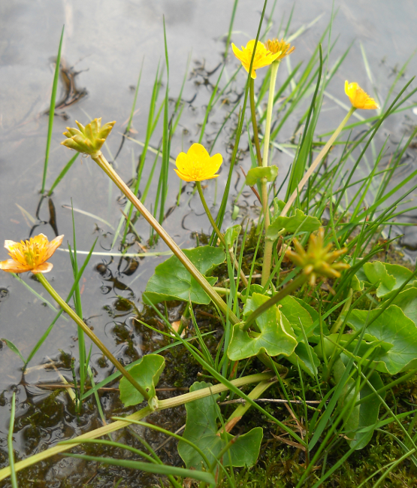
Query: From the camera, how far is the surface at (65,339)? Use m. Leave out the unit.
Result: 0.306
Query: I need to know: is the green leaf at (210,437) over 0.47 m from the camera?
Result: nope
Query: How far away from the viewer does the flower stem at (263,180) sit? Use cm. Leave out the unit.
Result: 28.4
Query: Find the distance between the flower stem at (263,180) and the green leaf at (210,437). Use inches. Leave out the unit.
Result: 5.9
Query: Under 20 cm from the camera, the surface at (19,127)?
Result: nope
